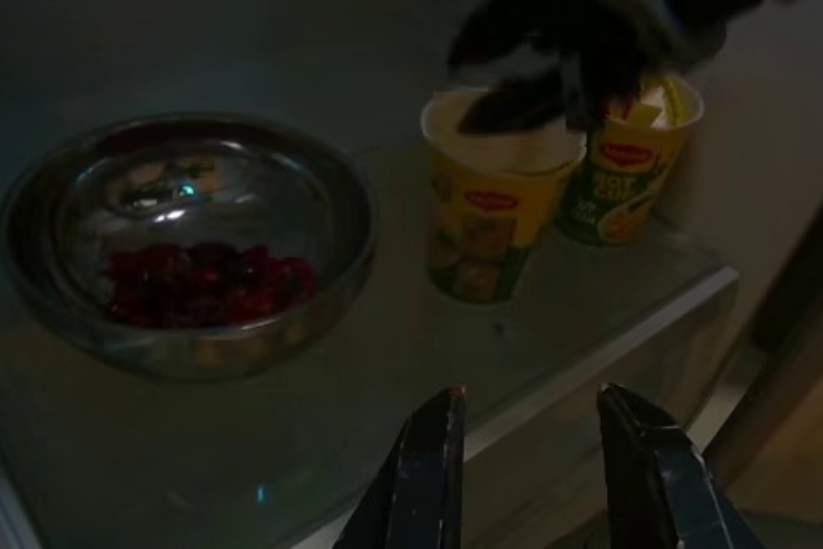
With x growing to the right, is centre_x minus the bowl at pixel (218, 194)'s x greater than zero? Yes.
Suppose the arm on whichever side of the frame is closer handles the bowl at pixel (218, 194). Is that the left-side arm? Yes.
